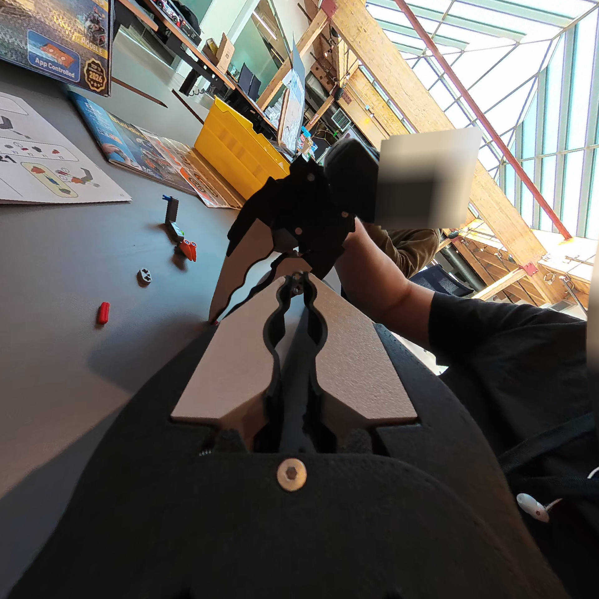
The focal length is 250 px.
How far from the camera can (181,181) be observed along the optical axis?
37.3 centimetres

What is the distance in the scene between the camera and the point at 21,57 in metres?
0.231

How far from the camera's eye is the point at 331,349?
8.5cm

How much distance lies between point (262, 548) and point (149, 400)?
0.153ft

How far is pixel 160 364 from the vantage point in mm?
172

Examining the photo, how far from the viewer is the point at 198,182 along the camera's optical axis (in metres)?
0.411

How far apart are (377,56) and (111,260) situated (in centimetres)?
688.2

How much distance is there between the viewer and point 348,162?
0.127 metres

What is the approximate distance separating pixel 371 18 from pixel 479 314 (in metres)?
6.926

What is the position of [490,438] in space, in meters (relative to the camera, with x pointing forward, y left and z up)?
(0.273, -0.208, -0.151)

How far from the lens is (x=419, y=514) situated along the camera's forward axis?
0.045m

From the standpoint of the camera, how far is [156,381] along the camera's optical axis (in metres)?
0.074

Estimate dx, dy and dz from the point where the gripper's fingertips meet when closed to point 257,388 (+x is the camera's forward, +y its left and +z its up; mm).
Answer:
(-81, 11, -40)

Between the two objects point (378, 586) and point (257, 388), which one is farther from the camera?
point (257, 388)

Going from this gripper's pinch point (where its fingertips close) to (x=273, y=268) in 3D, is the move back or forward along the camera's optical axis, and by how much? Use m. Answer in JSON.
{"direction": "forward", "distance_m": 0.083}

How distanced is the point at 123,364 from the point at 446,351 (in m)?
0.426

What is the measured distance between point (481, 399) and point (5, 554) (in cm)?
40.1

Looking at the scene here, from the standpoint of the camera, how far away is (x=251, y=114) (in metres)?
4.144

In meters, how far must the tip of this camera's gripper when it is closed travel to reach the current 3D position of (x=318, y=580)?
0.128

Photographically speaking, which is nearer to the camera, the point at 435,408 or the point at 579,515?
the point at 435,408

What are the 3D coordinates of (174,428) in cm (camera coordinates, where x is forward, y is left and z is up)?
(6.3, 3.1, -3.2)

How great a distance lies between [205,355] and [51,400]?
10.1 cm

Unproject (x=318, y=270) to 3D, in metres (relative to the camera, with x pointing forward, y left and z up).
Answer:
(0.228, -0.017, 0.026)

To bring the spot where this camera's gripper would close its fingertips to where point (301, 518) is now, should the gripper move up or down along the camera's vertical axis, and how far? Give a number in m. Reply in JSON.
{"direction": "down", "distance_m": 0.053}

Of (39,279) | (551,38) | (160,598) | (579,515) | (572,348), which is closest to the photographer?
(160,598)

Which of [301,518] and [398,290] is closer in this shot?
[301,518]

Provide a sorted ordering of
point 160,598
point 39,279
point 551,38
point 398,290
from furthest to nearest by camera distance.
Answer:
point 551,38 → point 398,290 → point 39,279 → point 160,598
